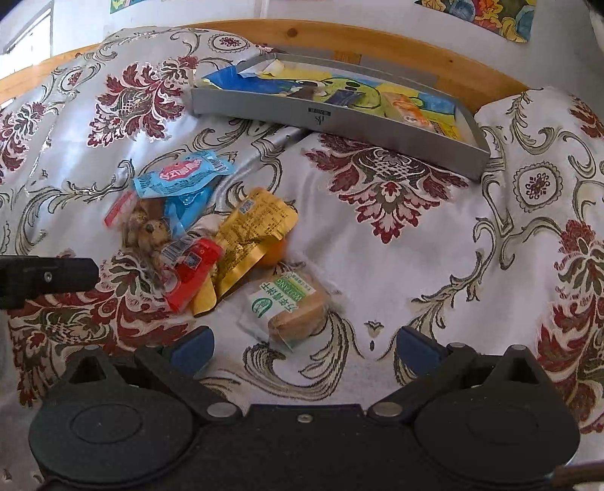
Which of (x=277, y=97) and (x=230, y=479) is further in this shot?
(x=277, y=97)

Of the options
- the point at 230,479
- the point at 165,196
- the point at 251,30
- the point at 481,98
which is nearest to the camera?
the point at 230,479

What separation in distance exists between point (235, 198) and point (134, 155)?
0.516 feet

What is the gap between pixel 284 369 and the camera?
0.514 feet

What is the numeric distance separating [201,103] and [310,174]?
176 mm

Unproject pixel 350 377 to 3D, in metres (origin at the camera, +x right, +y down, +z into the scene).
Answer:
(0.026, 0.069, 0.153)

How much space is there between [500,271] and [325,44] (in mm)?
455

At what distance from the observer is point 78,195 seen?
229 mm

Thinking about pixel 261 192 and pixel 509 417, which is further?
pixel 261 192

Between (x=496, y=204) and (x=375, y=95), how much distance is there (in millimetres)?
277

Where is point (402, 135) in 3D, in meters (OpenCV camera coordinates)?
(0.095, -0.122, 0.247)

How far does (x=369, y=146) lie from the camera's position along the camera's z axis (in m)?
0.268

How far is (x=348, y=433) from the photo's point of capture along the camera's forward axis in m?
0.049

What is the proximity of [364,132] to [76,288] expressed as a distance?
0.273 metres

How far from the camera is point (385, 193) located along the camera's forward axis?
232mm

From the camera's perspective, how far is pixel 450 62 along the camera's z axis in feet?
1.120

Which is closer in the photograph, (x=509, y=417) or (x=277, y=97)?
(x=509, y=417)

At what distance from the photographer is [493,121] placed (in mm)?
282

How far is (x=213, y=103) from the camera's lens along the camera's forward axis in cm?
28.3

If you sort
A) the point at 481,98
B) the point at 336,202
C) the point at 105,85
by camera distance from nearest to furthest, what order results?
1. the point at 336,202
2. the point at 105,85
3. the point at 481,98

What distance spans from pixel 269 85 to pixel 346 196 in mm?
266

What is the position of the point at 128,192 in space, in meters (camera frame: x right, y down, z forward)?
(-0.171, -0.065, 0.229)

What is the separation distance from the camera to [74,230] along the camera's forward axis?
20.1cm
